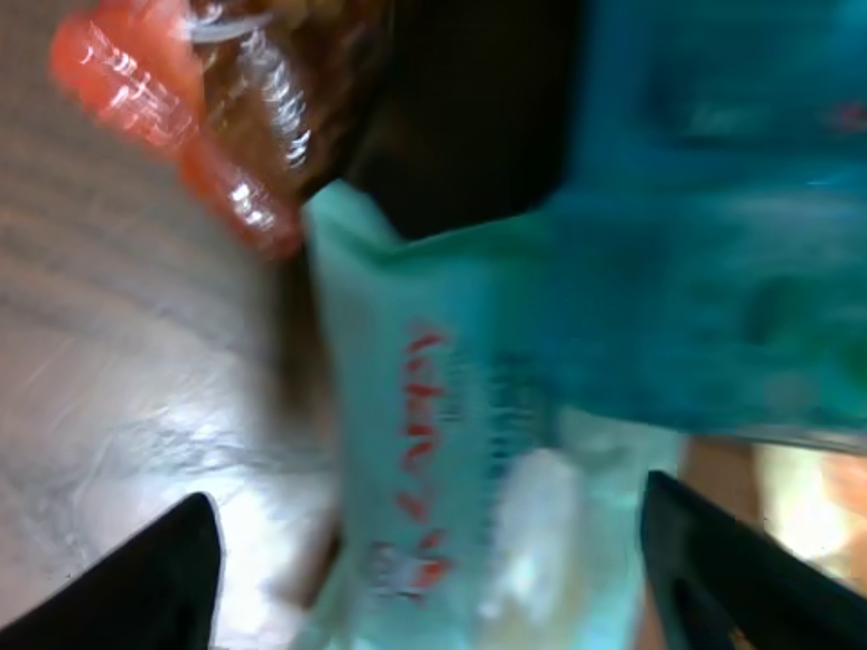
### How far forward is the pale teal packet at column 454, row 434, measured from the fingertips along where the gripper points, in millimeters? A rough figure will do. Return JSON.
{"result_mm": 11}

### What planar move lines the claw up with the pale teal packet at column 454, row 434, no forward motion, in millimeters? A rough figure will do. Return JSON. Count right and down as positive.
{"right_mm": 7, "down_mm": -12}

